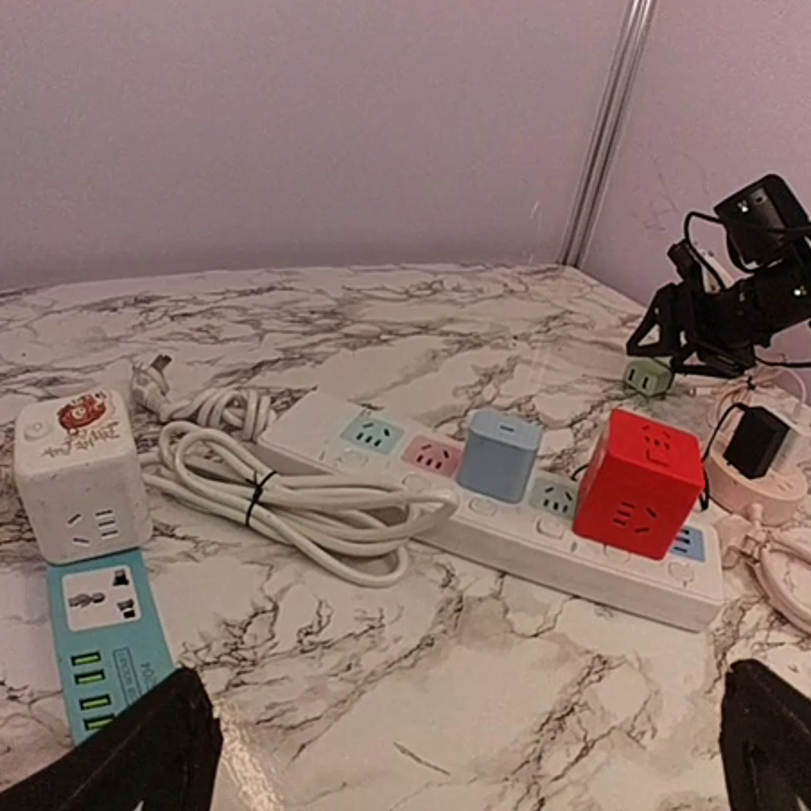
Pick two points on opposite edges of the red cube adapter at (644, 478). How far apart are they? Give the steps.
True size: about 7.7 cm
Edge pixels: (619, 548), (664, 426)
Size in the image = sqrt((664 - 619)^2 + (548 - 426)^2) = 130 px
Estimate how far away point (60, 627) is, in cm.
20.8
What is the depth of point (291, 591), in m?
0.299
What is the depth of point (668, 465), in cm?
32.1
